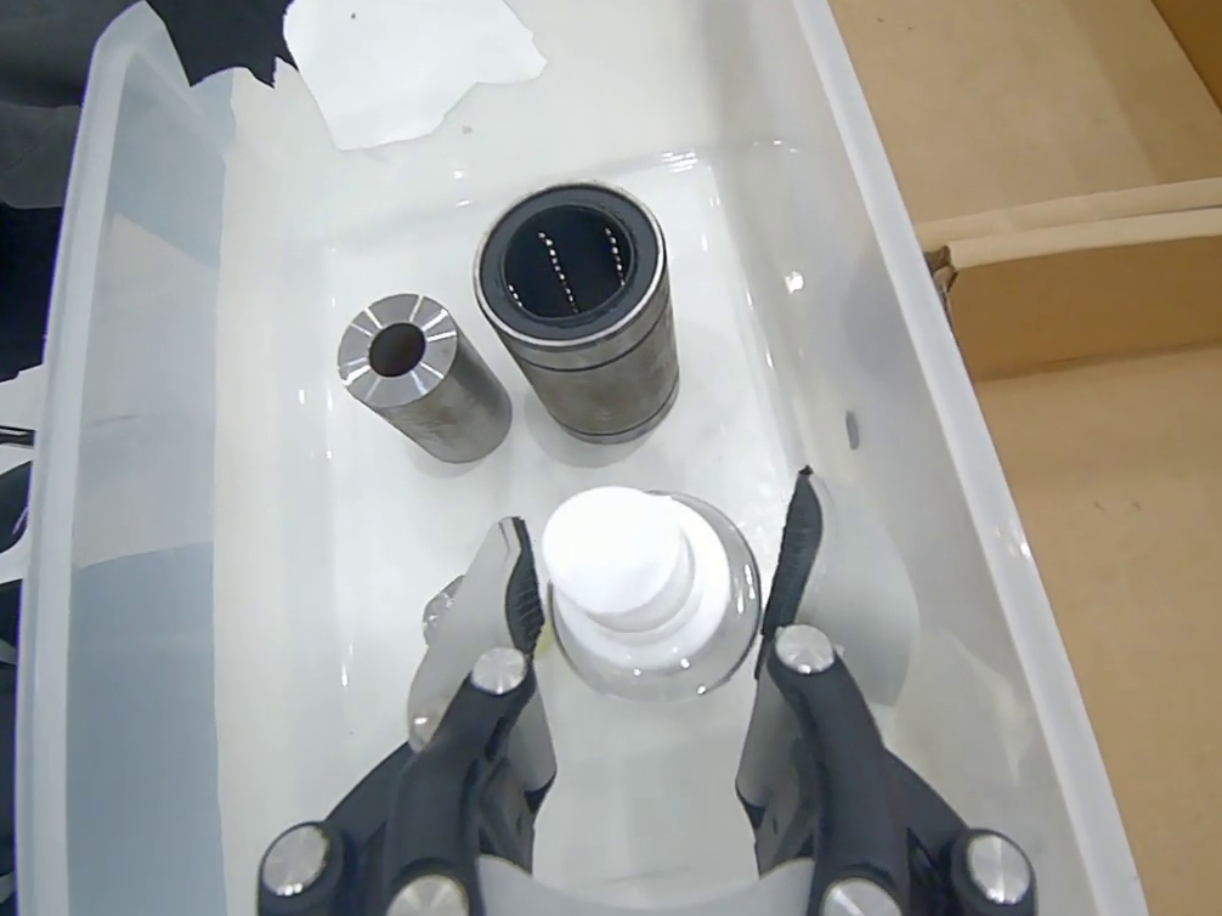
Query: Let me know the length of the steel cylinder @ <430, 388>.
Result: 5.9 cm
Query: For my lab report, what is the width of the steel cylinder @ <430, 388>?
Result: 3.5 cm
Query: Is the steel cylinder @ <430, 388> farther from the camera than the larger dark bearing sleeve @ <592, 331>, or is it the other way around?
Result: The steel cylinder
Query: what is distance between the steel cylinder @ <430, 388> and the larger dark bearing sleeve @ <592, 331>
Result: 5.6 cm
